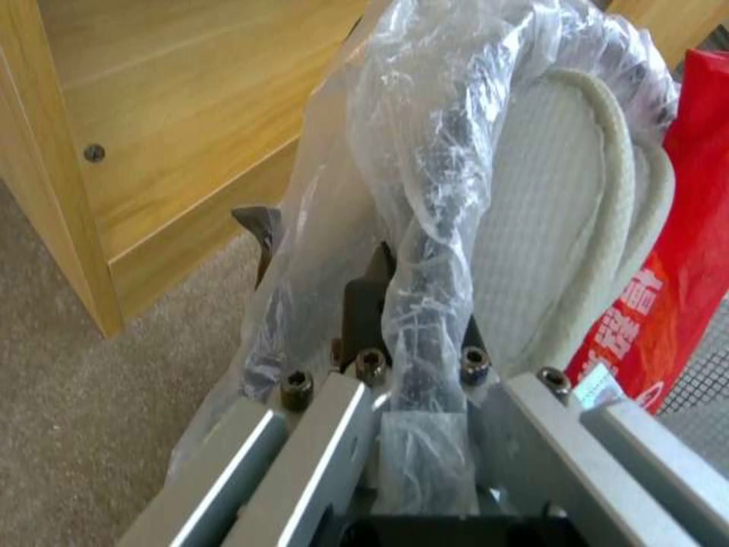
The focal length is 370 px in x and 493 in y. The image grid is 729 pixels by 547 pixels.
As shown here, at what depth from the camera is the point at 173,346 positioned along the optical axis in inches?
13.60

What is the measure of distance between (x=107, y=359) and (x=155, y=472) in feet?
0.284

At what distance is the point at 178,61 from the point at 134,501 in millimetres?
291

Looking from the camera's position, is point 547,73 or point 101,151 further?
point 101,151

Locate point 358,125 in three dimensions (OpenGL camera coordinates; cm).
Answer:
(-0.2, 4.2, -13.8)

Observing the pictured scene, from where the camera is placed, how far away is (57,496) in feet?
0.910

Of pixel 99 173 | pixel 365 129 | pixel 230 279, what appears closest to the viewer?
pixel 365 129

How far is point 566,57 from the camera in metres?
0.158

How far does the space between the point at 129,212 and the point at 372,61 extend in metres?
0.230

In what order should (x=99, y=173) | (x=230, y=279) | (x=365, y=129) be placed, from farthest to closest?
(x=230, y=279) > (x=99, y=173) > (x=365, y=129)

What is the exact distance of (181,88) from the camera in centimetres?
33.6

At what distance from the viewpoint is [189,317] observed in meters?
0.360

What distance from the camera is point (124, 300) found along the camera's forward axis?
0.307 m

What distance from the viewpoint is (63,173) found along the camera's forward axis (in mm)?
198

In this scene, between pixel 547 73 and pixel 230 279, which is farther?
pixel 230 279

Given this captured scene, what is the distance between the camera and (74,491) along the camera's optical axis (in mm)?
282

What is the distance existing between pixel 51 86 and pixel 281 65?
0.840 ft

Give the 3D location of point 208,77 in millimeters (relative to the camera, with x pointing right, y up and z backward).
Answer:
(-148, 142, -351)

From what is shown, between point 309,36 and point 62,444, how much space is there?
1.257 feet

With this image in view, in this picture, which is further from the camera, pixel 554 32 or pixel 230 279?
pixel 230 279

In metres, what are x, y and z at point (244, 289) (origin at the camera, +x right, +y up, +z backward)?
(-0.126, -0.010, -0.393)

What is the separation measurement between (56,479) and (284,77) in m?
0.331

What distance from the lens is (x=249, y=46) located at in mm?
387
